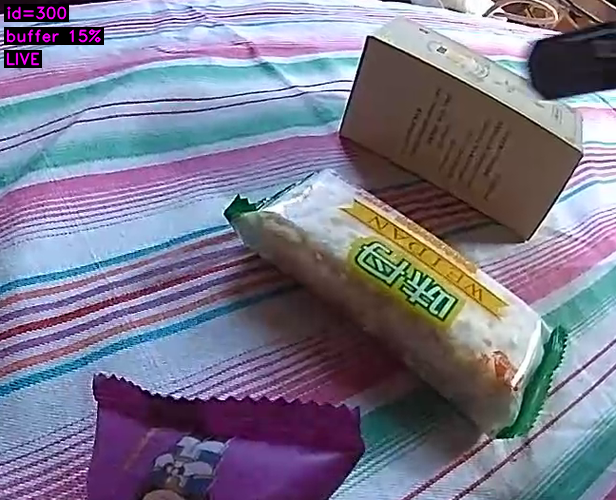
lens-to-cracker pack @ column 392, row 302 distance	16.2 centimeters.
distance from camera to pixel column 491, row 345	16.1 centimeters.
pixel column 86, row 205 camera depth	18.1 centimeters.
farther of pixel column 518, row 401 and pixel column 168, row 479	Pixel column 518, row 401.
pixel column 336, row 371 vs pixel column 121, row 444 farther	Pixel column 336, row 371.
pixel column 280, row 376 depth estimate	15.5 centimeters.
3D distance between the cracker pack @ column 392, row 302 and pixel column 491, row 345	3.2 centimeters.
